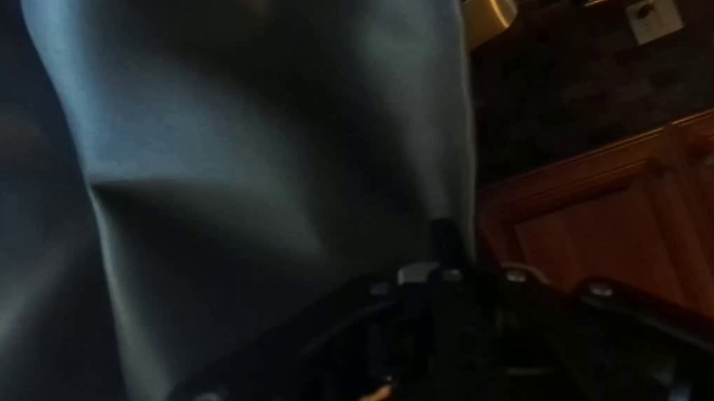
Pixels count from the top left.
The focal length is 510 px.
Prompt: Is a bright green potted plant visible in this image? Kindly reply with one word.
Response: No

Prompt: Estimate the distance between the camera and the point @ <241, 120>. Use a full sentence.
Response: Along the camera's viewing axis, the point @ <241, 120> is 17.5 centimeters out.

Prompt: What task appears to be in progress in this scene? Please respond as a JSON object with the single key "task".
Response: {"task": "handling a piece of dark cloth"}

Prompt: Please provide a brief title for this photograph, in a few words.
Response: Dark fabric beside wooden cabinetry

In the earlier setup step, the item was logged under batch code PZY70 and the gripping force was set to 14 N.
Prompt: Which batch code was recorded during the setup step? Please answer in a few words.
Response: Batch code PZY70

